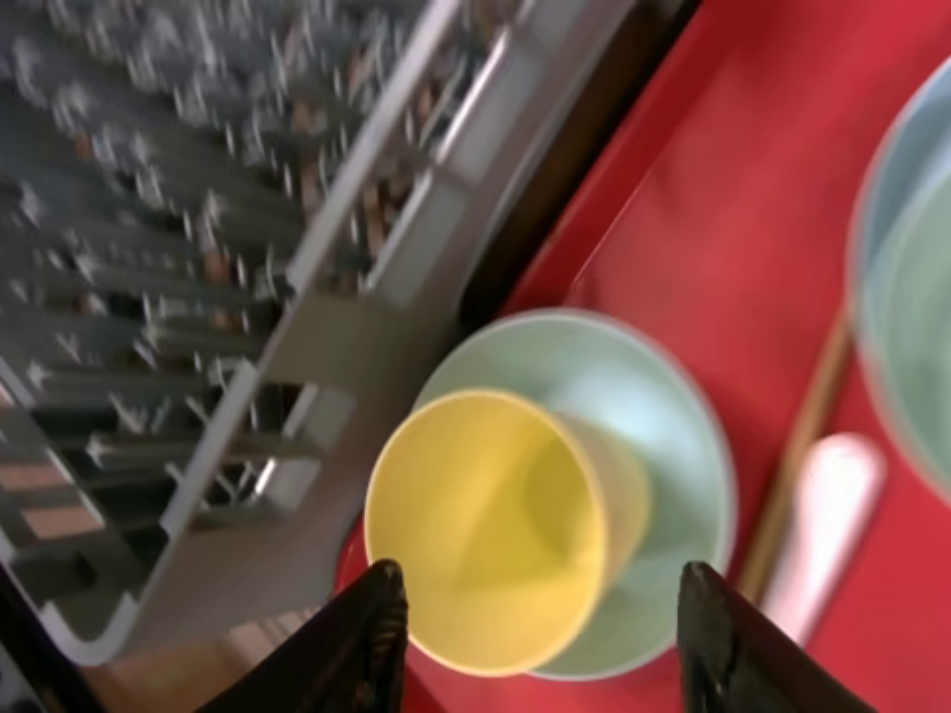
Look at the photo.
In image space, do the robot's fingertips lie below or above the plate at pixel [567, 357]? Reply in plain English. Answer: In the photo, the robot's fingertips are below the plate at pixel [567, 357].
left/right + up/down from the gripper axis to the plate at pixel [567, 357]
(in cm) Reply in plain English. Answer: To line the gripper up with the plate at pixel [567, 357] in its own frame, it should move 0.9 centimetres to the right and 2.6 centimetres down.
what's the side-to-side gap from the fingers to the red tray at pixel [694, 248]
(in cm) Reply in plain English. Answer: Centering the tool tip on the red tray at pixel [694, 248] calls for a sideways translation of 5.8 centimetres to the right.
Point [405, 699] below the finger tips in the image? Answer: Yes.
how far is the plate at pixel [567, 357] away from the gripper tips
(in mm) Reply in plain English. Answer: The distance separating the plate at pixel [567, 357] from the fingertips is 141 millimetres.
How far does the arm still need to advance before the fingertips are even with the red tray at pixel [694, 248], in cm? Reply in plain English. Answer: The along-axis distance from the fingertips to the red tray at pixel [694, 248] works out to 16.9 centimetres.
